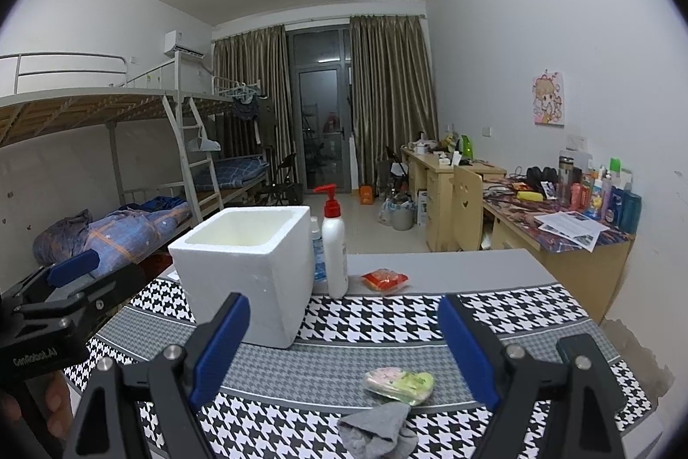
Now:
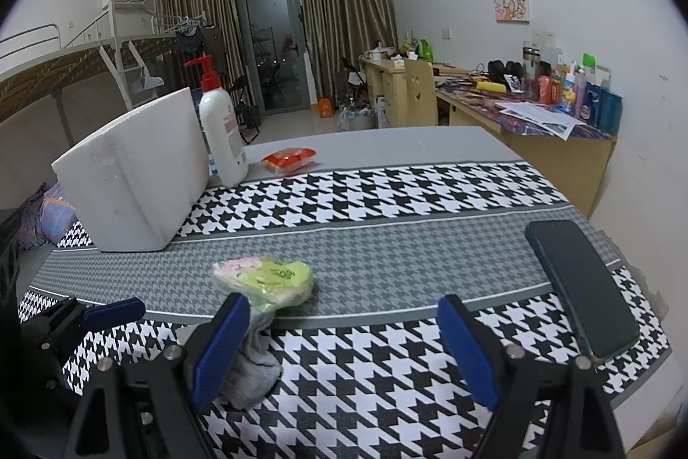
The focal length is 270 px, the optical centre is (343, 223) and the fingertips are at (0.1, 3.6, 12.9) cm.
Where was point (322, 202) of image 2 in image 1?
[420, 324]
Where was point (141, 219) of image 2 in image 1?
[278, 326]
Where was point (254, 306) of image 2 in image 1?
[406, 403]
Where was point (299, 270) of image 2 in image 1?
[427, 378]
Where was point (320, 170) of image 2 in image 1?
[412, 294]
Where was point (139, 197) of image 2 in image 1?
[282, 310]
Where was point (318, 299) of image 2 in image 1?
[433, 395]
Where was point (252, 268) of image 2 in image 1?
[396, 377]
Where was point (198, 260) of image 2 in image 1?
[329, 363]
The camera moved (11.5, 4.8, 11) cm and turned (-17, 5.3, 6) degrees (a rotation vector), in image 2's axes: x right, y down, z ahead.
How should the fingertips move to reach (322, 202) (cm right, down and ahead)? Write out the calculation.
Same point in image 1: (420, 324)
Lens distortion: too large to triangulate
Depth by eye ≈ 30.8 cm
Right of the camera = (x - centre x) × depth / focal length = (322 - 343) × 30.8 / 270 = -2.4 cm
Down from the camera = (y - centre y) × depth / focal length = (202 - 223) × 30.8 / 270 = -2.4 cm
Offset = (right, down, depth) - fingertips = (-2.4, -2.4, 30.8) - (0.1, 3.6, 12.9) = (-2.5, -6.0, 17.9) cm
Would closing now pinch that exact spot? no
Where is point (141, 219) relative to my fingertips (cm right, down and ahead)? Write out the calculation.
Same point in image 1: (278, 326)
Lens distortion: too large to triangulate
Depth by eye ≈ 23.6 cm
Right of the camera ≈ -22.2 cm
Down from the camera ≈ -0.4 cm
Offset = (right, down, depth) - fingertips = (-22.2, -0.4, 23.6) - (0.1, 3.6, 12.9) = (-22.3, -4.0, 10.7) cm
Would closing now pinch that exact spot? no
